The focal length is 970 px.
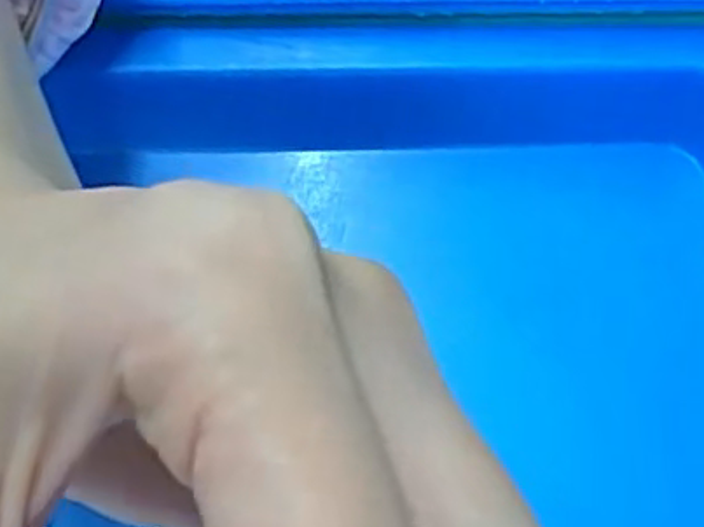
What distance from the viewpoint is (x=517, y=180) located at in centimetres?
27.1

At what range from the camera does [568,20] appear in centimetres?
24.8

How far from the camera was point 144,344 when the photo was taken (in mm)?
96

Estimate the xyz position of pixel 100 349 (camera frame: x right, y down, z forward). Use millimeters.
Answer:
(-24, 8, 98)

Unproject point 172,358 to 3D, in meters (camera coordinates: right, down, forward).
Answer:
(-0.017, 0.009, 0.095)

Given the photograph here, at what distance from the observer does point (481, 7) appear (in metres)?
0.245

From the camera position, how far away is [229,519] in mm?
94

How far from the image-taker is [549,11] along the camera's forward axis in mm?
245

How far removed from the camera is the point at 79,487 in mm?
152

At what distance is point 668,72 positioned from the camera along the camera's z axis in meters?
0.245

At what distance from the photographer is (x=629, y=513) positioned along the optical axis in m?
0.284

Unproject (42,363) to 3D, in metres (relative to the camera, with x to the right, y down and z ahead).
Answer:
(-0.031, 0.010, 0.101)
